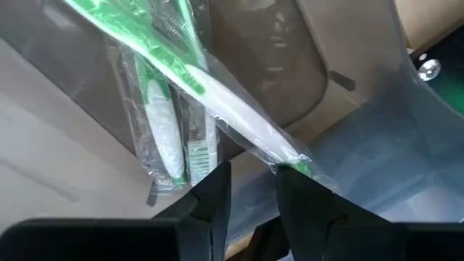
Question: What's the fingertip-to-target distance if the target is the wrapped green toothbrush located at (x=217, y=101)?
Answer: About 3.6 cm

